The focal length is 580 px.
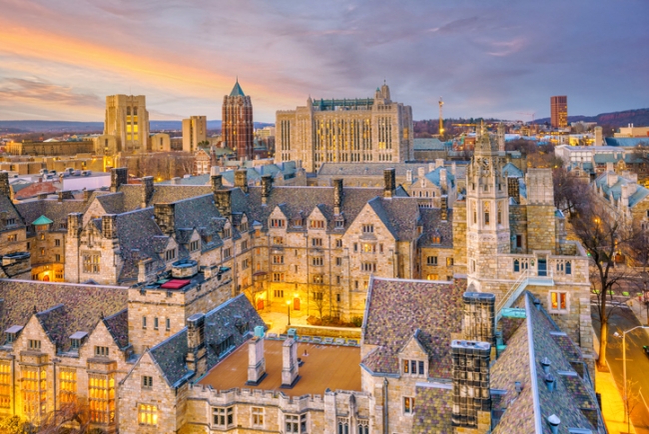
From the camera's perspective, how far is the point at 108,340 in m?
41.3

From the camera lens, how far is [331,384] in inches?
1421

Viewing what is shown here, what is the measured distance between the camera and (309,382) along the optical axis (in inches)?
1437

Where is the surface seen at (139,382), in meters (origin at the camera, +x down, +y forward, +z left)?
(10.11, 35.56, 11.33)

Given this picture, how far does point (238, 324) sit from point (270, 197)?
115ft

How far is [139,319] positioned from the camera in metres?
42.8

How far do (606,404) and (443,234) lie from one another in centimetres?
2633

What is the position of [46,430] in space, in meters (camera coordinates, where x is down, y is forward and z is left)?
(12.94, 35.28, 16.88)

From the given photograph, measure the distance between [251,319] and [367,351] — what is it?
45.0 feet

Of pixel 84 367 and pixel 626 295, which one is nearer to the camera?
pixel 84 367

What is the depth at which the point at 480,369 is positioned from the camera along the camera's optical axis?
923 inches

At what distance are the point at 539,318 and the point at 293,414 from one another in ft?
50.3

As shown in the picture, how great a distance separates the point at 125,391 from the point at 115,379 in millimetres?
5693

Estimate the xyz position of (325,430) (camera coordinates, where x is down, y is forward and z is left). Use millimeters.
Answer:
(12467, 34000, -88)

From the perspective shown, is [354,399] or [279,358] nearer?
[354,399]

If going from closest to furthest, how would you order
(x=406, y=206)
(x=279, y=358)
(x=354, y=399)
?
(x=354, y=399), (x=279, y=358), (x=406, y=206)

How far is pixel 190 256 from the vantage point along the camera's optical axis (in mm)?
59969

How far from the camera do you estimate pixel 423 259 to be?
2662 inches

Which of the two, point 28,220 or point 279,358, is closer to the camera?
point 279,358

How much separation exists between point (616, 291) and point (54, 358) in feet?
226

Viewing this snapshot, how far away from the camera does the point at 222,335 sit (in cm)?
4134

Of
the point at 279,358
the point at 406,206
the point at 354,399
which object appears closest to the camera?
the point at 354,399

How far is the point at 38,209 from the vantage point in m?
75.1
